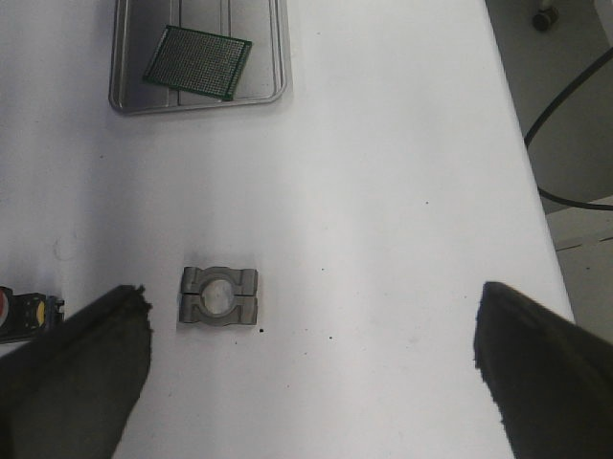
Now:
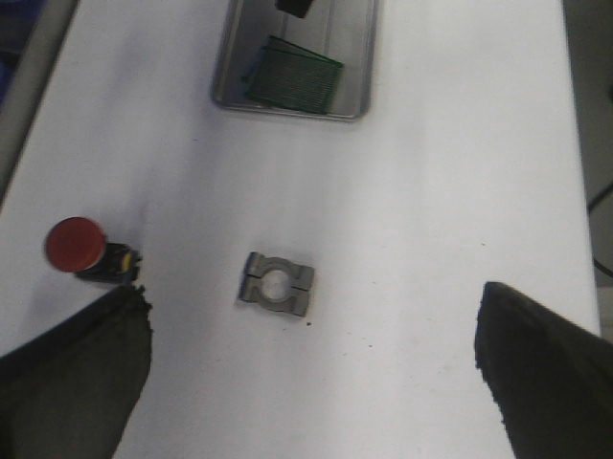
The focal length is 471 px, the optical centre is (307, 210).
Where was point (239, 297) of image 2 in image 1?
[180, 320]
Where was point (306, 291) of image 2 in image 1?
[252, 295]
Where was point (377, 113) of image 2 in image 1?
[296, 89]
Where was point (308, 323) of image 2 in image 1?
[261, 330]
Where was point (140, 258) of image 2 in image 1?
[62, 302]
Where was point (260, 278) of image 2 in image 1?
[199, 294]
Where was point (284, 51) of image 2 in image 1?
[183, 40]
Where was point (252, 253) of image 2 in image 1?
[186, 269]
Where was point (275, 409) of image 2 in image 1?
[241, 433]
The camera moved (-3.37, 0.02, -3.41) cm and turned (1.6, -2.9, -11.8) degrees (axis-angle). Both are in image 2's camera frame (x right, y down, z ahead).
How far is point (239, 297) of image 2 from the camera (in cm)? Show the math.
In image 1: (180, 320)
Lens distortion: small
Without the rotation = (180, 320) rotated by (-1.6, 2.9, 11.8) degrees = (184, 307)
Disparity in x = 184 - 239 = -55 px
Pixels from centre = 184 - 307 = -123 px
Depth = (focal length * move right - pixels from centre * move ahead) / disparity = (471 * (-3.37) - (-123) * (-3.41)) / (-55) = (-1587.27 - 419.43) / (-55) = -2006.7 / (-55) = 36.5 cm
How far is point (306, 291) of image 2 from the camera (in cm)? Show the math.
In image 1: (252, 295)
Lens distortion: small
Without the rotation = (252, 295) rotated by (-1.6, 2.9, 11.8) degrees = (258, 297)
Disparity in x = 258 - 306 = -48 px
Pixels from centre = 258 - 307 = -49 px
Depth = (focal length * move right - pixels from centre * move ahead) / disparity = (471 * (-3.37) - (-49) * (-3.41)) / (-48) = (-1587.27 - 167.09) / (-48) = -1754.36 / (-48) = 36.5 cm
